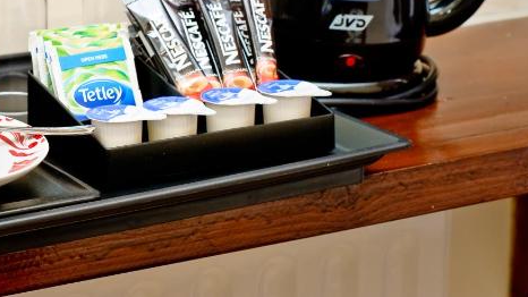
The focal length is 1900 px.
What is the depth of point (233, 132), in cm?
110.4
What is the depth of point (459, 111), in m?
1.269
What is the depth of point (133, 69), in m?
1.147
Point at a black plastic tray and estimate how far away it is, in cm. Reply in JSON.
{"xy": [27, 201], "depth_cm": 105.4}
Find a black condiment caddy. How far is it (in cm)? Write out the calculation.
Pixel: (177, 150)
Edge pixels: (30, 122), (333, 145)
Size in the image = √((333 - 30)² + (145 - 122)²) = 304 px
Physical size ≈ 17.7 cm
Depth = focal length · physical size / size in the image = 1900 · 17.7 / 304 = 110.6 cm
